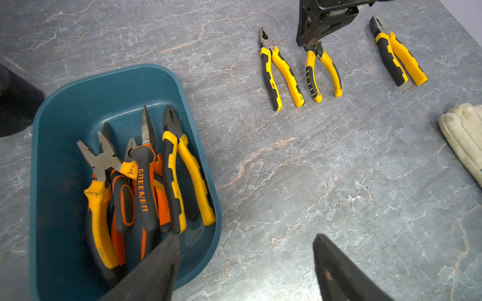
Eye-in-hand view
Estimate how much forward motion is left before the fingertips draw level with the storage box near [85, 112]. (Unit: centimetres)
16.8cm
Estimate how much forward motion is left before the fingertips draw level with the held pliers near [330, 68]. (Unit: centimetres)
25.5cm
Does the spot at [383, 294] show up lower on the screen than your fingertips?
yes
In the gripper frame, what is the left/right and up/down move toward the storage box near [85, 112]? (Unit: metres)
left by 0.218m, up by 0.024m
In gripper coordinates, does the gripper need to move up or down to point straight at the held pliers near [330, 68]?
up
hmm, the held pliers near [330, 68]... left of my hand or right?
right
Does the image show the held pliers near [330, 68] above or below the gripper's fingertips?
above
